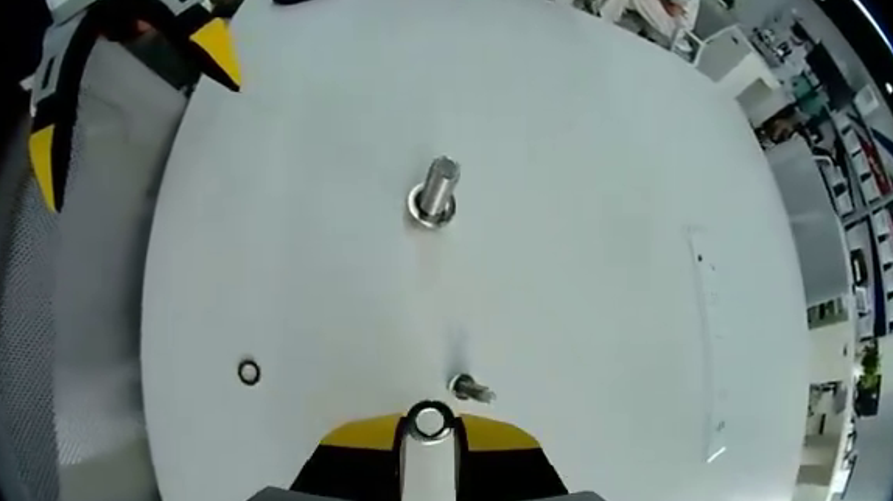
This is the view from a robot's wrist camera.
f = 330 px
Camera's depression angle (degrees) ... 68 degrees
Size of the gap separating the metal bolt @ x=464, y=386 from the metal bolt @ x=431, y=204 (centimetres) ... 10 cm
